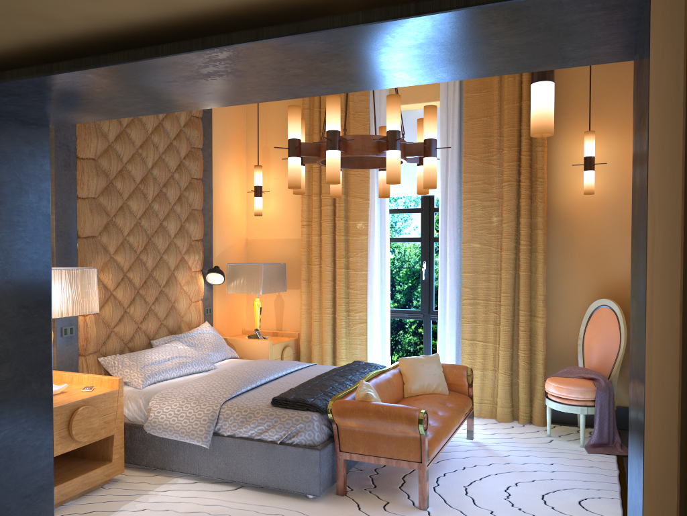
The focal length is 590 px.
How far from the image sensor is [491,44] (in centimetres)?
168

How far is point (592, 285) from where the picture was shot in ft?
17.3

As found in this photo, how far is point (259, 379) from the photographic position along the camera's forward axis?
4452 mm

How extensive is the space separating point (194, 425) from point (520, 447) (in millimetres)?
2524

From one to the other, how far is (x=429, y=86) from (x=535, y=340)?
8.57ft

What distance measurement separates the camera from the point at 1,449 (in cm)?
255

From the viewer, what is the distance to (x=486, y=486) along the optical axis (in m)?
3.88

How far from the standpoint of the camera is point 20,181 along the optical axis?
262cm

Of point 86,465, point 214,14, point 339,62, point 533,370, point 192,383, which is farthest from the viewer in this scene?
point 533,370

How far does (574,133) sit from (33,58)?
4.52 metres

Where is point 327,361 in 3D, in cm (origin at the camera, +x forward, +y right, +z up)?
(603, -16, -92)

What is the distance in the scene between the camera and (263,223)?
655cm

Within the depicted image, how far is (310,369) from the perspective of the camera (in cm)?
501

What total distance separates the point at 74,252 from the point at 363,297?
2717 mm

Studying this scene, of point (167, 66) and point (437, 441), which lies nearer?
point (167, 66)

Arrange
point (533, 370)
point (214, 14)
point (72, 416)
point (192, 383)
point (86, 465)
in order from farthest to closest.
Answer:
point (533, 370), point (192, 383), point (86, 465), point (72, 416), point (214, 14)

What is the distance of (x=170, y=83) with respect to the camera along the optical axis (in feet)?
6.76

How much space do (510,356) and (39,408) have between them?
390 cm

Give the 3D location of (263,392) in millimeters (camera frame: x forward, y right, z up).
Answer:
(4197, -561, -856)

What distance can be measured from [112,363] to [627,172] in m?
4.53

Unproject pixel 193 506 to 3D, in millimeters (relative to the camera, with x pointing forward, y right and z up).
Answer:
(3562, -898, -1414)

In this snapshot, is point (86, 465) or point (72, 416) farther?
point (86, 465)

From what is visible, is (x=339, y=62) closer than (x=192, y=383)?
Yes
